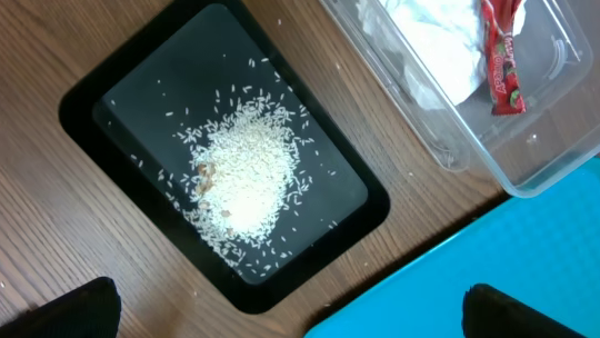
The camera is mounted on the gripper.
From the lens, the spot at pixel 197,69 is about three hundred forty-three millimetres away.
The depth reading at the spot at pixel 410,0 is three hundred twenty-two millimetres.
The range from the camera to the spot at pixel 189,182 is three hundred sixty-four millimetres.
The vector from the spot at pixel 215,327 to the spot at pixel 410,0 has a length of three hundred eighty-eight millimetres.
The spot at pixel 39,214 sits three hundred fifty-seven millimetres from the camera.
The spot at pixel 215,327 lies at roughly four hundred millimetres from the camera.
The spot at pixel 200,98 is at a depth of three hundred forty-nine millimetres.
